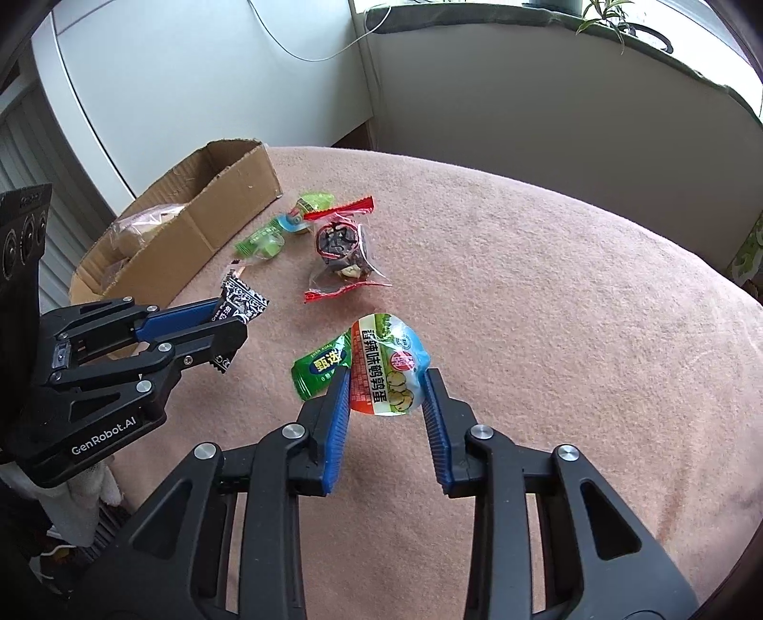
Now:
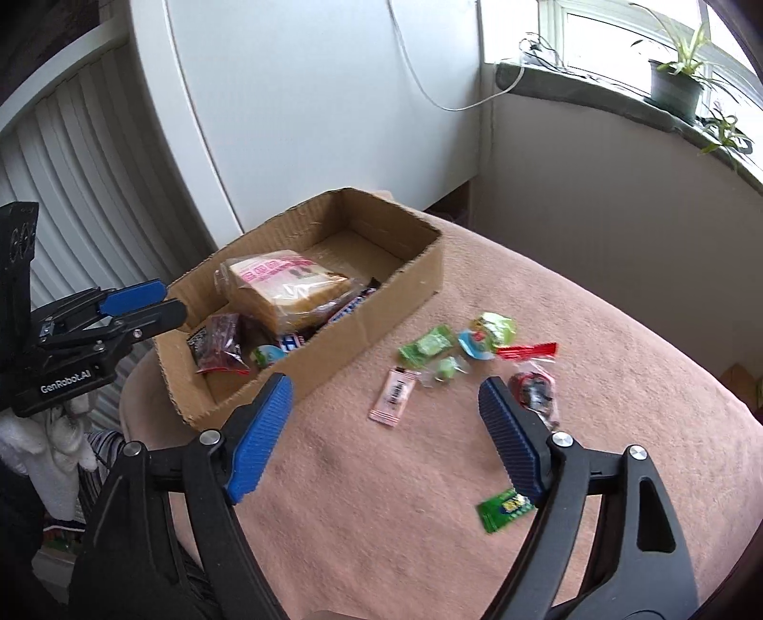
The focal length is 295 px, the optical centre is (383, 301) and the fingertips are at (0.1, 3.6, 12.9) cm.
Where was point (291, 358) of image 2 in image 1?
[135, 261]
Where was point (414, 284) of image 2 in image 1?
[239, 188]
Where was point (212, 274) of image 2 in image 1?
[109, 236]
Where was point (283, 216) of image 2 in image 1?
[162, 179]
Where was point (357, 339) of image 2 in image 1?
[199, 244]
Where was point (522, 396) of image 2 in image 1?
[320, 244]
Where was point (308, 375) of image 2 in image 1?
[160, 280]
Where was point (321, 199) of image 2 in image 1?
[192, 158]
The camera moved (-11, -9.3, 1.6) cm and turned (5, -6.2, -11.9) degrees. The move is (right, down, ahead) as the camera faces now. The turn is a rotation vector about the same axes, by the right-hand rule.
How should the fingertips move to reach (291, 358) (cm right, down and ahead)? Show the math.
Match in image 1: (135, 261)
Lens distortion: too large to triangulate
Depth ≈ 18.2 cm
Right of the camera ≈ -6.0 cm
Down from the camera ≈ 3.7 cm
Offset = (right, down, depth) − fingertips = (-6.0, 3.7, 18.2) − (0.1, 3.6, 12.9) = (-6.1, 0.1, 5.3) cm
Would the fingertips close on that exact spot? no
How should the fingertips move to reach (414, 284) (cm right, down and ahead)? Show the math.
Match in image 1: (239, 188)
Lens distortion: too large to triangulate
Depth ≈ 24.3 cm
Right of the camera = (x − centre x) × depth / focal length = (414 − 383) × 24.3 / 295 = 2.6 cm
Down from the camera = (y − centre y) × depth / focal length = (284 − 301) × 24.3 / 295 = -1.4 cm
Offset = (right, down, depth) − fingertips = (2.6, -1.4, 24.3) − (0.1, 3.6, 12.9) = (2.5, -5.0, 11.4) cm
Would the fingertips close on that exact spot? no
